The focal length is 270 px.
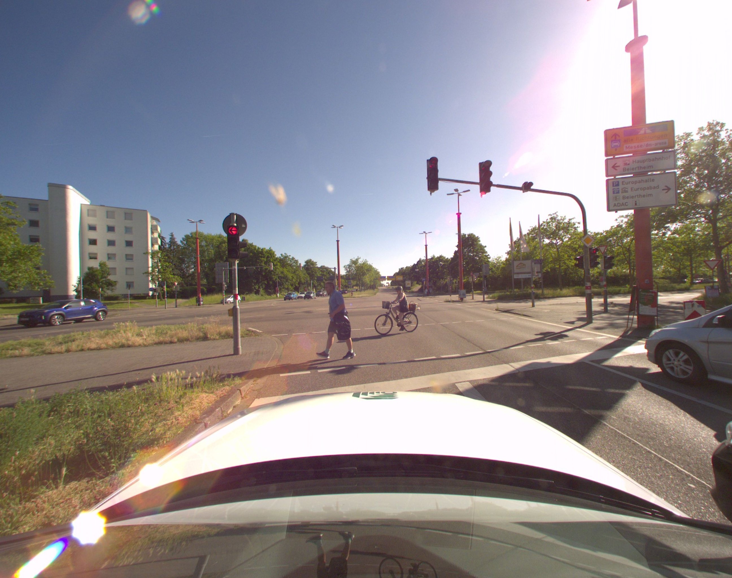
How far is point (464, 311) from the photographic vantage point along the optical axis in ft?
58.1

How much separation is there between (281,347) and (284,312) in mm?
12722

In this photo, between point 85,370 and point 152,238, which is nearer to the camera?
point 85,370

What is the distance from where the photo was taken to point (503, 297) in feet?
103

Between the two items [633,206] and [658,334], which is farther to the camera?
[633,206]

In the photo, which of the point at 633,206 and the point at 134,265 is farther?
the point at 134,265

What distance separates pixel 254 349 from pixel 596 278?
9245 centimetres

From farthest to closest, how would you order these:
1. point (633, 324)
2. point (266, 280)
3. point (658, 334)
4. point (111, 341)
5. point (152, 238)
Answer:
point (266, 280)
point (152, 238)
point (633, 324)
point (111, 341)
point (658, 334)

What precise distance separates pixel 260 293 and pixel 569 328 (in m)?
68.2

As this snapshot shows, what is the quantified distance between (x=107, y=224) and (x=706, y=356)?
252ft

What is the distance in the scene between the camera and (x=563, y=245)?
118ft

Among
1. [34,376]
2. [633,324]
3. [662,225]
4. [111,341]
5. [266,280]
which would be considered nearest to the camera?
[34,376]

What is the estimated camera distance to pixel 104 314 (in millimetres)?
19411

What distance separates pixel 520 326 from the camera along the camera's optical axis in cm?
1091

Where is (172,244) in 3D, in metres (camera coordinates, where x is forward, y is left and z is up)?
(79.99, 58.08, 12.40)

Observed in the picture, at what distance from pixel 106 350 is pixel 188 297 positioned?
59.2 meters

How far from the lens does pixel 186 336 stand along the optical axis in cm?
932

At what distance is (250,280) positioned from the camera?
62775 mm

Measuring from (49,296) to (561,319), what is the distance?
74.2m

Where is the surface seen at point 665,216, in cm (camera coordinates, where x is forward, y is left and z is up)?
(2315, -2487, 591)

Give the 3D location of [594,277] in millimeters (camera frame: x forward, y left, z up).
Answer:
(73465, -59785, 2669)

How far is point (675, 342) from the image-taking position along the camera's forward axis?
14.6ft

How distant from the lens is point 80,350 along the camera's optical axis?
26.5 feet
